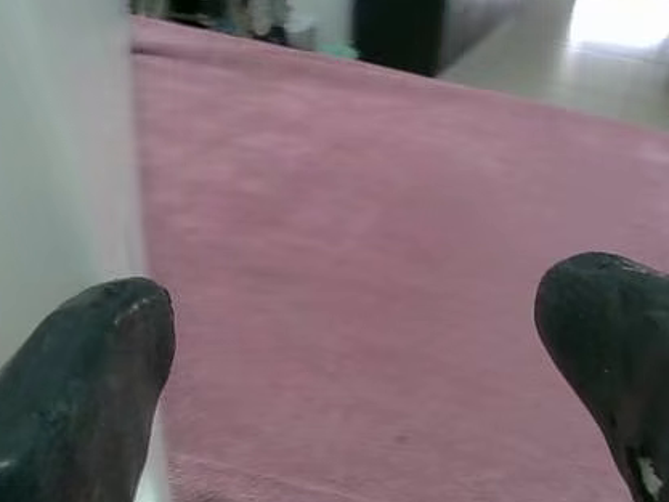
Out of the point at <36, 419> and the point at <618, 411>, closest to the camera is the point at <36, 419>.
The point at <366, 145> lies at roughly 17.5 in from the camera.
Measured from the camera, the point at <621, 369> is 3.3 in away.
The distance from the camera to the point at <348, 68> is 21.4 in.
